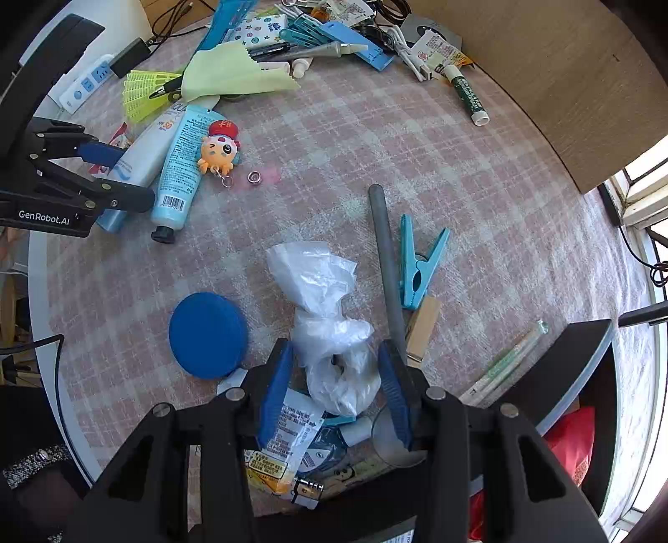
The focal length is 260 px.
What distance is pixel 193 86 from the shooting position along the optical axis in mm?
136

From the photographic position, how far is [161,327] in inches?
5.42

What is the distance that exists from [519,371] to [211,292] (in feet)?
0.689

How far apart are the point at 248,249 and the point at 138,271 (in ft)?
0.290

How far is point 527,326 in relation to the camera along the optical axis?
0.142 m

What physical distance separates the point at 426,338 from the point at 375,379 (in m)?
0.035

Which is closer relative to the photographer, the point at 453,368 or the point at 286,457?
the point at 286,457

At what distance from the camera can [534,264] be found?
0.491ft

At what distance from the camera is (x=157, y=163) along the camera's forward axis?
5.52 inches

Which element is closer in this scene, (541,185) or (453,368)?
(453,368)

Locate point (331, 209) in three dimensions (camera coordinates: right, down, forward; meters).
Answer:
(-0.002, -0.042, 0.152)

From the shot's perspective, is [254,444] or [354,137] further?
[354,137]

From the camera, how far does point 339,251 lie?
0.148m

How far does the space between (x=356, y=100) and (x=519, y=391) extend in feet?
0.800

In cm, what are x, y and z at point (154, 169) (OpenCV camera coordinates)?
(-13.1, -8.0, 14.1)

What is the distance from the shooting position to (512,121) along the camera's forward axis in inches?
6.94

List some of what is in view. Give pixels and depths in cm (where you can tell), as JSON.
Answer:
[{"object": "crumpled clear plastic bag", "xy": [330, 326]}, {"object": "teal clothespin", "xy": [418, 267], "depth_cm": 13.5}, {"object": "blue lid", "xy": [207, 334], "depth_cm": 12.5}, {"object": "grey rod", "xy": [386, 259], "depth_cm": 13.7}, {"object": "black tray", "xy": [585, 376]}, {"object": "red bag", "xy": [572, 439]}]

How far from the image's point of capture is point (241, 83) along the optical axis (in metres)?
0.145
